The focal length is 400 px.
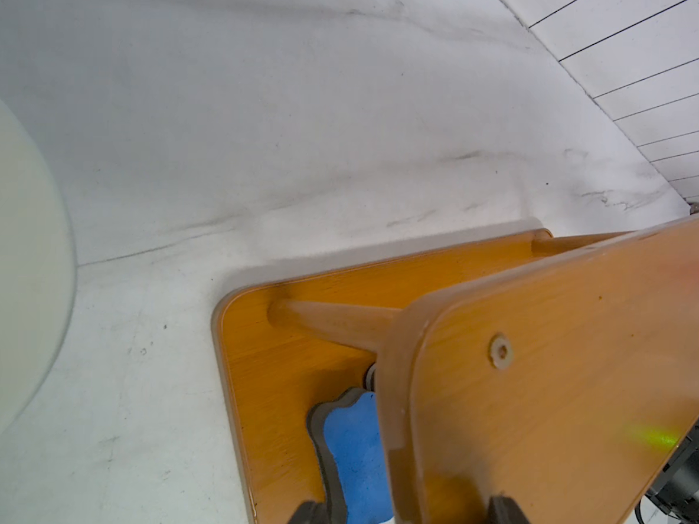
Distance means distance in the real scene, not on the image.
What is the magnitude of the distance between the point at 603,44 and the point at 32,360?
476 millimetres

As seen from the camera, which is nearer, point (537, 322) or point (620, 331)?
point (537, 322)

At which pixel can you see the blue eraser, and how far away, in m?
(355,468), 0.198 m

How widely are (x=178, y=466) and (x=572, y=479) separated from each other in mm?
165

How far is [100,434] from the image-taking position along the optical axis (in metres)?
0.17

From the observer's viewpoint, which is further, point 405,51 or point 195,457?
point 405,51

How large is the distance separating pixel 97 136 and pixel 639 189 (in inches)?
22.17

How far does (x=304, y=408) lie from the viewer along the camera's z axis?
21.1 centimetres

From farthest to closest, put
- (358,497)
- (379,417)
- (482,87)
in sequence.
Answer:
(482,87)
(358,497)
(379,417)

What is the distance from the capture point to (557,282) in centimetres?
10.4

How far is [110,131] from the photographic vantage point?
18.0 cm

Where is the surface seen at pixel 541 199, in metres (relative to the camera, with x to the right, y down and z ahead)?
(0.181, -0.054, 0.358)

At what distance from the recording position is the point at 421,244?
273 mm

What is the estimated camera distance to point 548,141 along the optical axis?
0.37 meters

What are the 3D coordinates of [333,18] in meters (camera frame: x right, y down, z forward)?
(-0.007, -0.132, 0.243)

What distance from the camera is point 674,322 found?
159 millimetres

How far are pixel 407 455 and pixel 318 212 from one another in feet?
0.55

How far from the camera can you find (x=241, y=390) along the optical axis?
194 mm
